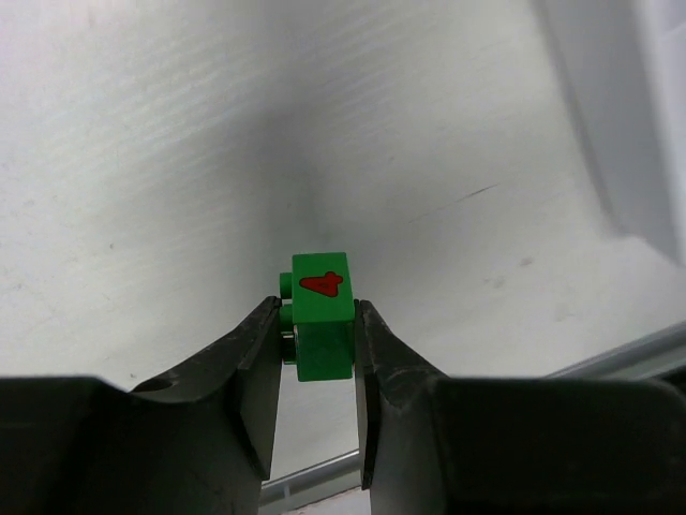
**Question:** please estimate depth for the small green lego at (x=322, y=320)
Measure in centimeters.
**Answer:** around 12.8 centimeters

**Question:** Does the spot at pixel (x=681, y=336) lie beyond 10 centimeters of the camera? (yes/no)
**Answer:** yes

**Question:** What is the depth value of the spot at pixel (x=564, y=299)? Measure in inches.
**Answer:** around 8.6 inches

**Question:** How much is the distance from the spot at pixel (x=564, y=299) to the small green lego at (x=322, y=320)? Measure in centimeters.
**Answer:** around 15.3 centimeters

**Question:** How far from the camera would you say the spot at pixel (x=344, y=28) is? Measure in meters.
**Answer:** around 0.121 meters

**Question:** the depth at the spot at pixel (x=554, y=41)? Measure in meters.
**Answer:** around 0.133 meters

